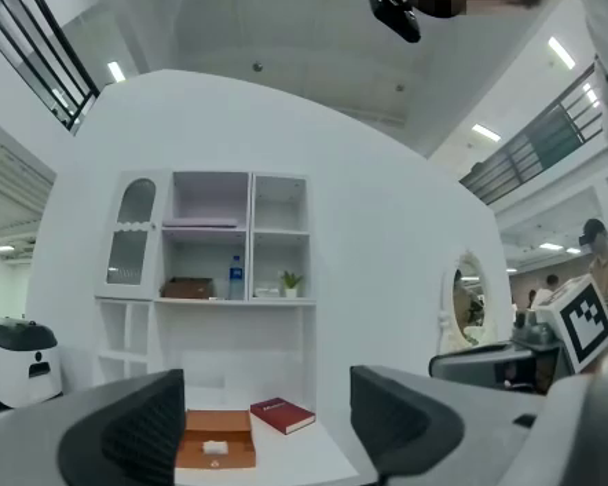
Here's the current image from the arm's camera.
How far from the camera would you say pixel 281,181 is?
About 1.088 metres
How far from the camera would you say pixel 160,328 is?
About 0.743 metres
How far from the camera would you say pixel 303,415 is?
About 0.697 metres
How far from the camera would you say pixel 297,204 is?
About 1.250 metres
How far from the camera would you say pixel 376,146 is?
About 1.678 metres
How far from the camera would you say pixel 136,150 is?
About 1.260 metres
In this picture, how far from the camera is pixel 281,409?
About 0.738 metres
